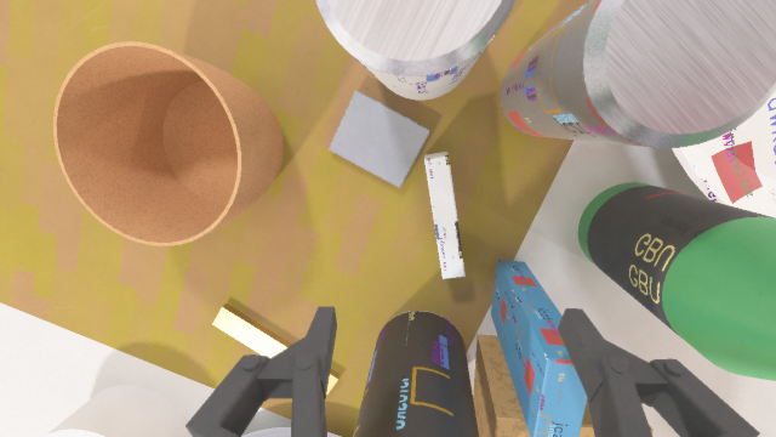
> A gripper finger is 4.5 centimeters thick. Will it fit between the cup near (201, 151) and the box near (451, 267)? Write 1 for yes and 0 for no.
1
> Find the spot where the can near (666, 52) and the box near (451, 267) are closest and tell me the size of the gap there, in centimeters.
4.1
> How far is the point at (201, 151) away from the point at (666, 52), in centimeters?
25.2
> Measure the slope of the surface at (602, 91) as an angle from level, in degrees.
45
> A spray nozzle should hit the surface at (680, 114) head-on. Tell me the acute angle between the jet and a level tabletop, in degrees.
90
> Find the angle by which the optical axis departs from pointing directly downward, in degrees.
15
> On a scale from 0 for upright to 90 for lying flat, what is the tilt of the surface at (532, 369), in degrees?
0
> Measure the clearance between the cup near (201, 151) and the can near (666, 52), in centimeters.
13.4
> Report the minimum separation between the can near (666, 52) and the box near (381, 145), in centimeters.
4.5
